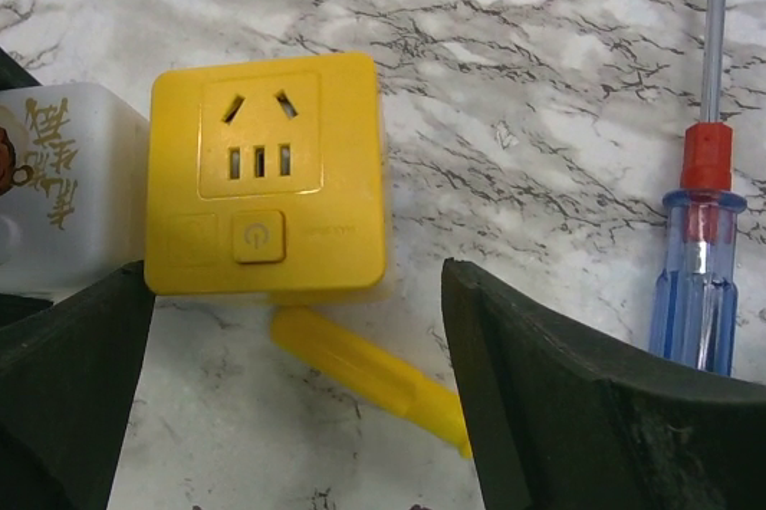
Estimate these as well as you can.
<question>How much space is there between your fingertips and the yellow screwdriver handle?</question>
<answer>approximately 6.4 cm</answer>
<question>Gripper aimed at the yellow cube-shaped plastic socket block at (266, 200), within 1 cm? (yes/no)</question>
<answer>no</answer>
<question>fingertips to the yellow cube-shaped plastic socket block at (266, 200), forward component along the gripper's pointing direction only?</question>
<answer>approximately 0.6 cm</answer>
